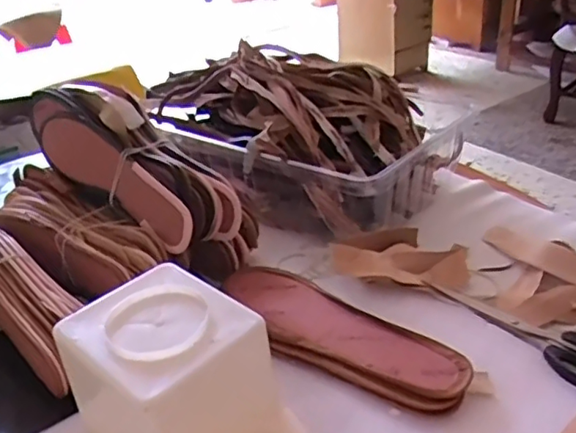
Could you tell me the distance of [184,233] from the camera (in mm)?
530

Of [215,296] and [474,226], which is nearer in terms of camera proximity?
[215,296]

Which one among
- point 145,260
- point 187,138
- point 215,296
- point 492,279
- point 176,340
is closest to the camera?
point 176,340

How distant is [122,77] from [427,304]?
2.950ft

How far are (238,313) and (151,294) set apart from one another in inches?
2.54

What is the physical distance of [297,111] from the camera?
668 mm

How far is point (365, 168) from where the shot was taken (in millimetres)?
636

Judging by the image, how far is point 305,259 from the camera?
0.621 m

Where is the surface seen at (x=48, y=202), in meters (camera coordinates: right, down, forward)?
(-0.253, -0.015, 0.613)

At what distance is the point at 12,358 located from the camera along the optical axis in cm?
52.6

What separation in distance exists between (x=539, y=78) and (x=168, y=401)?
274.5 cm

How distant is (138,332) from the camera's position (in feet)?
1.188

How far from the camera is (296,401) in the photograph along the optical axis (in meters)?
0.463

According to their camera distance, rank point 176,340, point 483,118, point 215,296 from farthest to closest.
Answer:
1. point 483,118
2. point 215,296
3. point 176,340

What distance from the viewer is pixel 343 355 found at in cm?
46.5

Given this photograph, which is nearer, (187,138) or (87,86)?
(87,86)

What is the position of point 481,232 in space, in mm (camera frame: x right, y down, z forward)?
(224, 18, 671)

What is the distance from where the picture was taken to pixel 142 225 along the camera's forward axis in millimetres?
561

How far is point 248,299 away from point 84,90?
0.290 meters

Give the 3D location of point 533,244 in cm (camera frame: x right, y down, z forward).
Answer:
(24.9, 2.8, 58.9)

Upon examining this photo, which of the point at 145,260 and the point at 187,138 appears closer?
the point at 145,260

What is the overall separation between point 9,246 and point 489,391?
44.8 cm

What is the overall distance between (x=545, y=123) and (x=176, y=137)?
221.0cm
